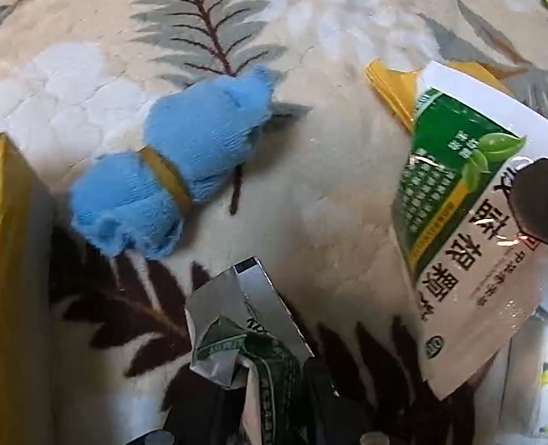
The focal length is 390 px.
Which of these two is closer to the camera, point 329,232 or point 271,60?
point 329,232

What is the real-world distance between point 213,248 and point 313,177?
47 mm

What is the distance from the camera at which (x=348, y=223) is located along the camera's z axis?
14.2 cm

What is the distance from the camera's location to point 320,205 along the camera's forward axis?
14.4cm

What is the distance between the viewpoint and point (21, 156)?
10.6cm

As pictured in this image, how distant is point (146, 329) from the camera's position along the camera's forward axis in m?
0.12

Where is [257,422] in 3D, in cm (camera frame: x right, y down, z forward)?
(-0.4, 4.8, 8.4)

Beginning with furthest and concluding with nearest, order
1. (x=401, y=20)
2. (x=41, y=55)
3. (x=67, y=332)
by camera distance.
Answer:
(x=401, y=20)
(x=41, y=55)
(x=67, y=332)

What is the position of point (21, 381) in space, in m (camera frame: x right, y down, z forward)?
(-0.071, 0.042, 0.085)

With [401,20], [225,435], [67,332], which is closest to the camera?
[225,435]

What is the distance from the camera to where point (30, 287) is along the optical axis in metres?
0.10

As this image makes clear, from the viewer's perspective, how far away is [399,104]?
14.2cm

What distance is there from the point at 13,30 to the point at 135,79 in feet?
0.37

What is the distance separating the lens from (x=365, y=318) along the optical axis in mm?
129

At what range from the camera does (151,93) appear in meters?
0.16

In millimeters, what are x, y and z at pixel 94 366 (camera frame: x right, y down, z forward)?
(-60, 47, 113)

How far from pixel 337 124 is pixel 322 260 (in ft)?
0.20

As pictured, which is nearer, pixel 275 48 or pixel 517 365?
pixel 517 365

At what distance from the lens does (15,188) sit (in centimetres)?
10.0

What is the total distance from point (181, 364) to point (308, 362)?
43 mm

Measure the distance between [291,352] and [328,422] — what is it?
0.081 ft

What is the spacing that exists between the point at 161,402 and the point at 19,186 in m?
0.08

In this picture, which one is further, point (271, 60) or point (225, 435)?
point (271, 60)
